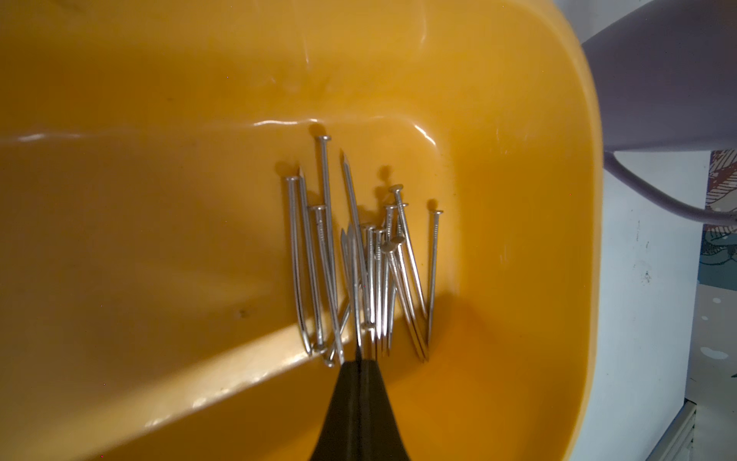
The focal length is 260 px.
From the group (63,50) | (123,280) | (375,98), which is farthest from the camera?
(375,98)

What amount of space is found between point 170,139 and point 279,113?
0.036 meters

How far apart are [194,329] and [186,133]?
0.214ft

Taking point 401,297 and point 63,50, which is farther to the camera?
point 401,297

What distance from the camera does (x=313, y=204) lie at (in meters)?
0.109

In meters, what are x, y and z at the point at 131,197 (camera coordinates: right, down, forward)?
(-0.074, -0.008, 0.082)

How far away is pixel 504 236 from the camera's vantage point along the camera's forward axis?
119mm

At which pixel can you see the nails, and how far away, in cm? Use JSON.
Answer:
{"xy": [361, 260], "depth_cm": 12.0}

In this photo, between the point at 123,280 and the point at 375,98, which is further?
the point at 375,98

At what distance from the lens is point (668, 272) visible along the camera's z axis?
33.1 cm

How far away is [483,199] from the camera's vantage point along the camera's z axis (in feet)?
0.409

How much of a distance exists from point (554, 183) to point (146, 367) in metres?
0.160

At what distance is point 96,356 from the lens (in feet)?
0.274

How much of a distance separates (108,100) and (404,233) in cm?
11.5

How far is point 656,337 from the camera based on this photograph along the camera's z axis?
33.9 cm

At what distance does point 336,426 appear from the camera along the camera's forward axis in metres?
0.065

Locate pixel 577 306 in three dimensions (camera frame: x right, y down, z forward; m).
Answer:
(0.080, 0.028, 0.097)

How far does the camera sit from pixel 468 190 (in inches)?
5.16
